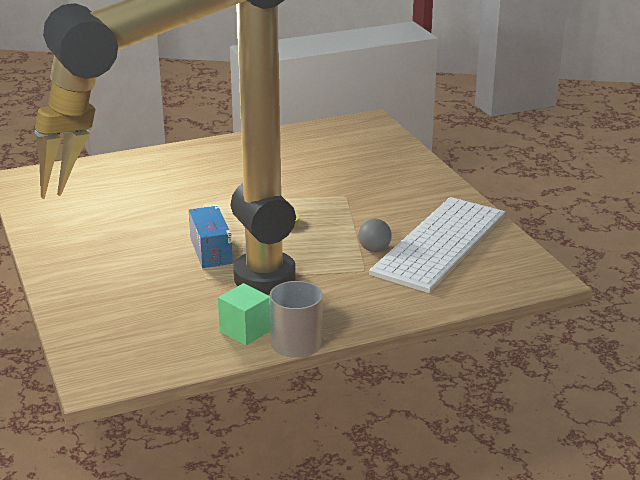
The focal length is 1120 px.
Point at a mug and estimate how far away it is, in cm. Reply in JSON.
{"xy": [296, 324], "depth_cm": 188.3}
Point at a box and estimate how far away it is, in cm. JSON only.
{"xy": [244, 314], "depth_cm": 191.6}
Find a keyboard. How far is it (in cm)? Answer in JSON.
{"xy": [437, 244], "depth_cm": 222.4}
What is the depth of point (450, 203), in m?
2.377
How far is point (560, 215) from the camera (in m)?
3.678
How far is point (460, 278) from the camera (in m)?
2.143
